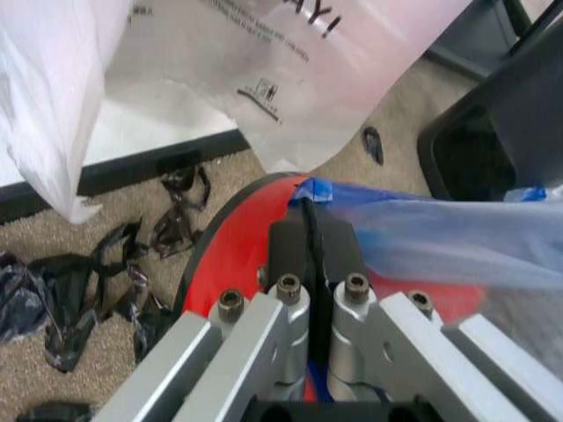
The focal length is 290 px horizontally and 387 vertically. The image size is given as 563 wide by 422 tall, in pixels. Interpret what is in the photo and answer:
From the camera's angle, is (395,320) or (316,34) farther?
(316,34)

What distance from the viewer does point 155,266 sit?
385 mm

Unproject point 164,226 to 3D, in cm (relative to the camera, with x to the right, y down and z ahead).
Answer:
(-16.5, 1.4, 40.5)

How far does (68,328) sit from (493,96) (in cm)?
77.8

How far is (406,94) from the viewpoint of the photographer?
0.782 m

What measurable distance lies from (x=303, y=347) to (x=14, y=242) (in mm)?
391

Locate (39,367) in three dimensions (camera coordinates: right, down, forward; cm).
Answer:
(-26.2, 12.5, 30.7)

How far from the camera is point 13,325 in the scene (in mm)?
308

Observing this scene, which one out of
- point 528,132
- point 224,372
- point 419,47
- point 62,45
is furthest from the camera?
point 528,132

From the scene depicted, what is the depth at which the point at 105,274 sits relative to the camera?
357 mm

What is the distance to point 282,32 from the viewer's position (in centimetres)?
20.4

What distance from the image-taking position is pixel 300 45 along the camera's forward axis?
0.207m

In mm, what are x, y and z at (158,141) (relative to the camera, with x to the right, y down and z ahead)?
(-156, -68, 364)

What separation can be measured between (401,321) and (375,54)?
163 millimetres

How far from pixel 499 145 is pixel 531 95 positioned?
0.266 ft

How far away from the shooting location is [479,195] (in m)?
0.622

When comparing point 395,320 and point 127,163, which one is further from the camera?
point 127,163

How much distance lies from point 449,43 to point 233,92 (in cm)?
89.7

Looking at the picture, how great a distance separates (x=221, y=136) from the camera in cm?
43.2

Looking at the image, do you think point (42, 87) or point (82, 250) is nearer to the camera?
point (42, 87)

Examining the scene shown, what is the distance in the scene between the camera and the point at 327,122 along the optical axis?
0.782 feet

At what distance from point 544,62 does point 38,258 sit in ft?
2.679

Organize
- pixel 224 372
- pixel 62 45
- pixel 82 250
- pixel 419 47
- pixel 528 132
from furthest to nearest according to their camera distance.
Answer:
1. pixel 528 132
2. pixel 82 250
3. pixel 419 47
4. pixel 62 45
5. pixel 224 372
